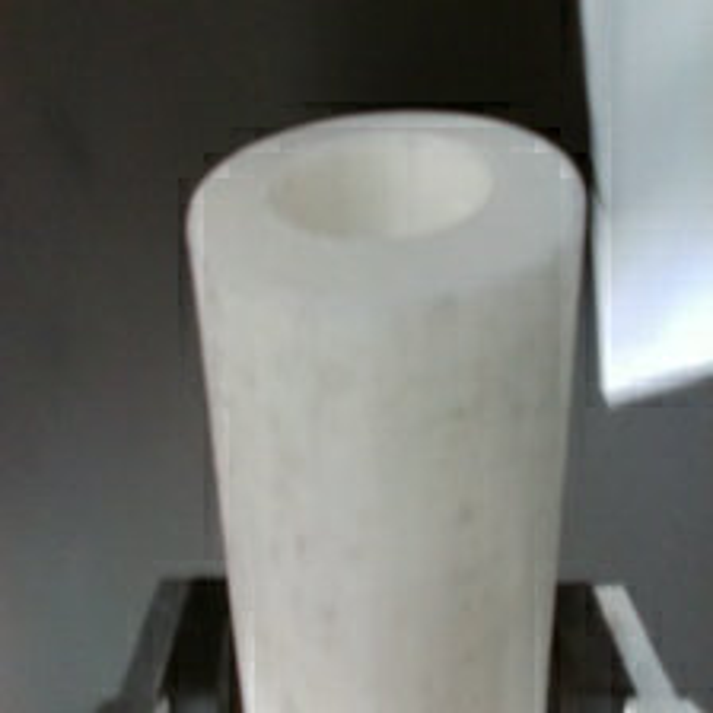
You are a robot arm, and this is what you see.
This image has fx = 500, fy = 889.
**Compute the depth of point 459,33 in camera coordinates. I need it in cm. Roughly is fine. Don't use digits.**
Nine centimetres.

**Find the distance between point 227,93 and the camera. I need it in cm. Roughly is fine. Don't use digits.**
Ten centimetres.

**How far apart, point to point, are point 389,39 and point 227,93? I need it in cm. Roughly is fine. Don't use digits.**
Three centimetres.

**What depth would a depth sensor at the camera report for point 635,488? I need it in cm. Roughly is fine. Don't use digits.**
Eleven centimetres.

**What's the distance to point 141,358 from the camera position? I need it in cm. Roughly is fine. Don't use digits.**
Eleven centimetres.

